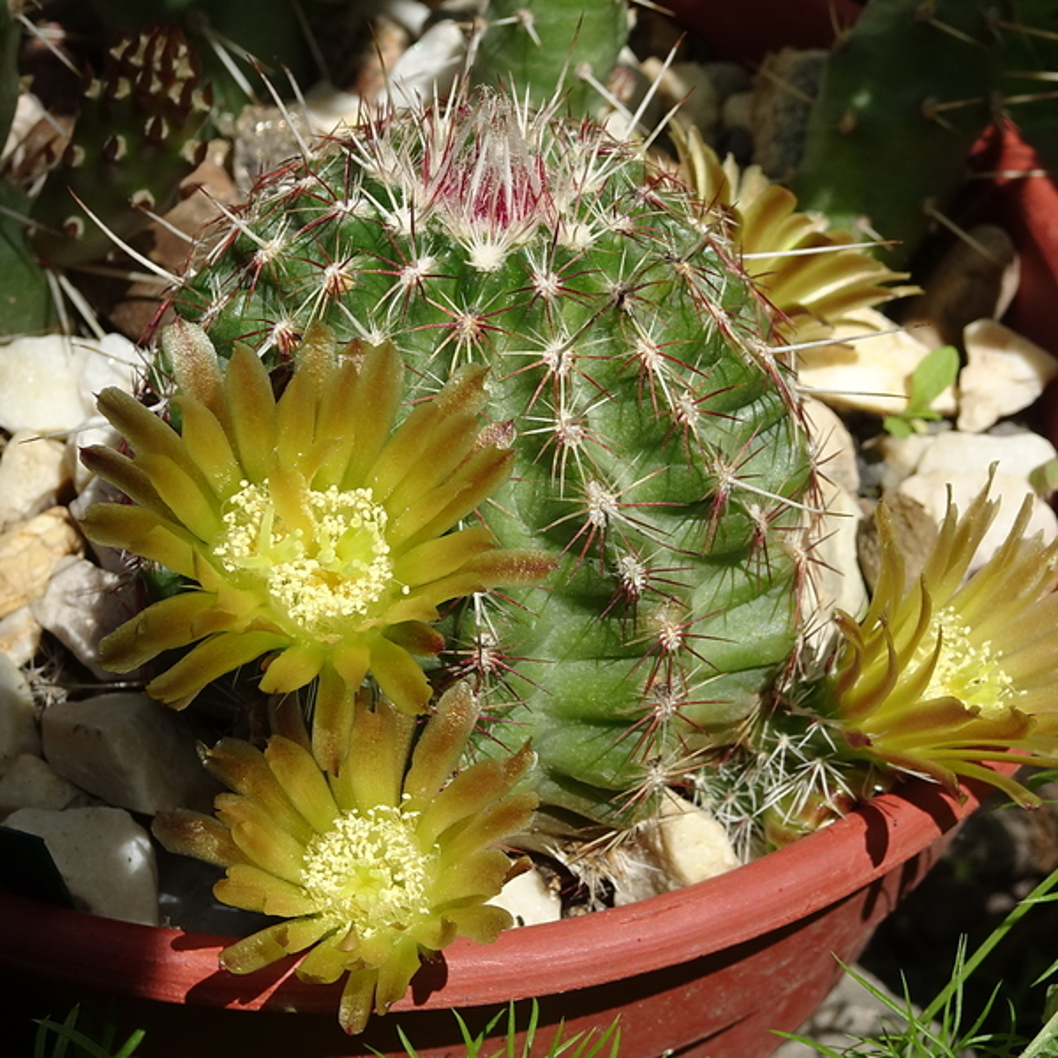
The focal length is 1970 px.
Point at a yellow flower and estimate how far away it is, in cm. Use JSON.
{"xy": [302, 524], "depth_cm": 11.1}
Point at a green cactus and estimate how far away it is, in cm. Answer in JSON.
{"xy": [572, 409], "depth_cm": 11.5}
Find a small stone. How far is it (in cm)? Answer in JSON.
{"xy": [127, 752], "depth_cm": 13.2}
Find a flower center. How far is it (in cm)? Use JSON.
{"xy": [311, 551], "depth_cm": 11.2}
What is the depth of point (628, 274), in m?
0.12
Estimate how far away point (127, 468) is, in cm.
10.7
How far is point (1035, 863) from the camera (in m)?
0.17
